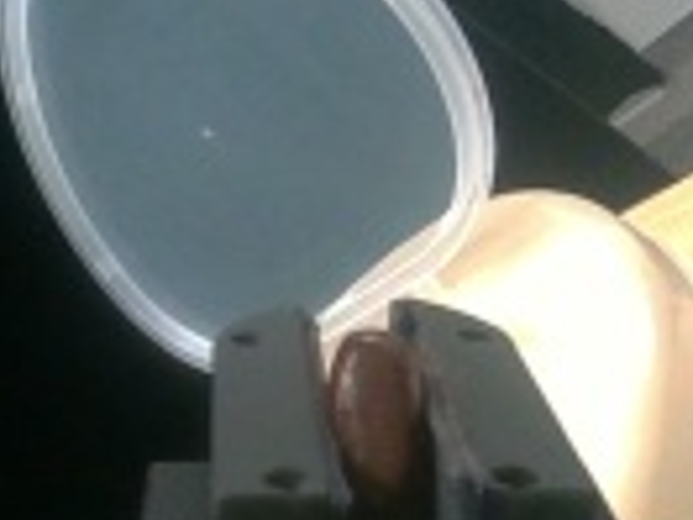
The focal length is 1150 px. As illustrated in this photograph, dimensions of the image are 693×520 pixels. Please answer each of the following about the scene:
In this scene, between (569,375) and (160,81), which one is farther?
(160,81)

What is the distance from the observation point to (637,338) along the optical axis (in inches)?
7.79

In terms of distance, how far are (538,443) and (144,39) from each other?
0.218 meters

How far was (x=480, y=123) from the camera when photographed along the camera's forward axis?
9.00 inches

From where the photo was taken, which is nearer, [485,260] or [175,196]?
[485,260]

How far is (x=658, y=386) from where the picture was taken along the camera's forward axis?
0.190 meters

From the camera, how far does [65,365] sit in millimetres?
1377

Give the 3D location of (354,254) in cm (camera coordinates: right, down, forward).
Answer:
(0.1, -0.1, 28.2)

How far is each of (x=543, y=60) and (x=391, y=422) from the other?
1.999m

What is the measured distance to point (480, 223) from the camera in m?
0.266

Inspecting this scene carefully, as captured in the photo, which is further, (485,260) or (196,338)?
(196,338)

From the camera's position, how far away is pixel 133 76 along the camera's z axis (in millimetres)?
291

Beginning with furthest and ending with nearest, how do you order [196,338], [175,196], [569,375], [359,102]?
[196,338], [175,196], [359,102], [569,375]

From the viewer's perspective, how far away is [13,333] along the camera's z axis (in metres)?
1.352

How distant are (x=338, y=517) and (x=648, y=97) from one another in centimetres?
219.2

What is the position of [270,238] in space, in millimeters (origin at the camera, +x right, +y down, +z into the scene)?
(-20, -5, 296)

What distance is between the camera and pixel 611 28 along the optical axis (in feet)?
6.876

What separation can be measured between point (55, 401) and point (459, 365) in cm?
131.8

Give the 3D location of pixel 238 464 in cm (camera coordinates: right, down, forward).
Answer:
(-0.8, 1.5, 8.3)

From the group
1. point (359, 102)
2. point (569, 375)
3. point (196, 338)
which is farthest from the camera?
point (196, 338)

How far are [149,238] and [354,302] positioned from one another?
0.240ft

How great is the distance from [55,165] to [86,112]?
0.087ft

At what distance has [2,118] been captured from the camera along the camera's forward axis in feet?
4.743
